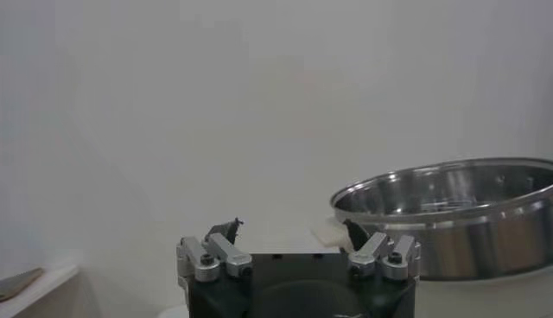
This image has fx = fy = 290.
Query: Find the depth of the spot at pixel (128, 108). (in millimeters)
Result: It's about 641 mm away.
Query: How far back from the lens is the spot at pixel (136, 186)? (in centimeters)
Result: Approximately 66.4 cm.
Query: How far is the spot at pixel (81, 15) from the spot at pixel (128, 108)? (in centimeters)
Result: Close to 21.5 cm.
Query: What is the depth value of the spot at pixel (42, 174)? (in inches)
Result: I'd estimate 25.3 in.
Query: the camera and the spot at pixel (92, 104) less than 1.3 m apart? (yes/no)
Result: Yes.
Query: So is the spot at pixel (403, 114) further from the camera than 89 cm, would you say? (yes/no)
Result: No.
